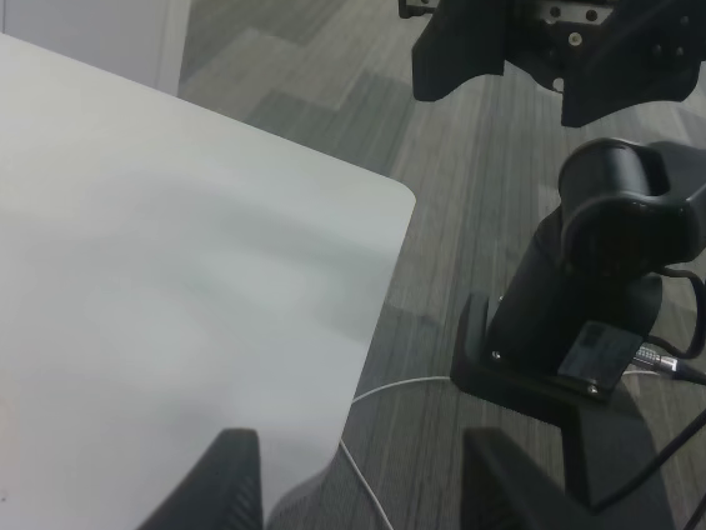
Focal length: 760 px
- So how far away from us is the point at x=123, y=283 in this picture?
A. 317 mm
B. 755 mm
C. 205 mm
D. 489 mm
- D
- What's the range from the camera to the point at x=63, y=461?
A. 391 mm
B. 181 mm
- A
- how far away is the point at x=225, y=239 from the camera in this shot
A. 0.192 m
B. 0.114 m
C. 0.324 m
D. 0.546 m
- D
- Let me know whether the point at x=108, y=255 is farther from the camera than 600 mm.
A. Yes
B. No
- B
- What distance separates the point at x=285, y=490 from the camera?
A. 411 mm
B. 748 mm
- A
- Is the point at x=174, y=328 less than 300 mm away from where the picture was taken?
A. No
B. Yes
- A
